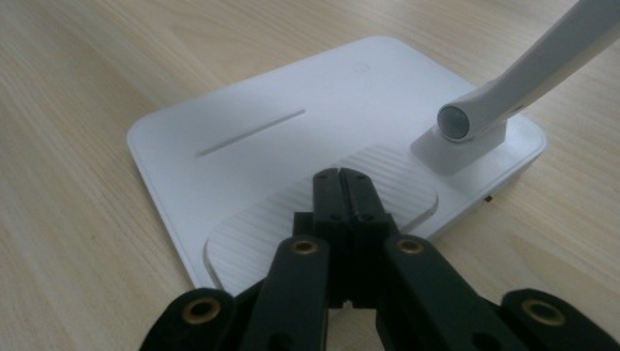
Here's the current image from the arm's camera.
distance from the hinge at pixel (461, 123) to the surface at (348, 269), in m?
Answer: Around 0.074 m.
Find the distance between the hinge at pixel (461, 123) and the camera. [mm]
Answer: Its depth is about 117 mm.
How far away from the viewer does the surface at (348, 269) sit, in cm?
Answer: Roughly 7.8 cm from the viewpoint.
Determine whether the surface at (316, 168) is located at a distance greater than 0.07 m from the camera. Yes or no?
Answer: yes
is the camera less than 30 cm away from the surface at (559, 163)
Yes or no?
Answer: yes
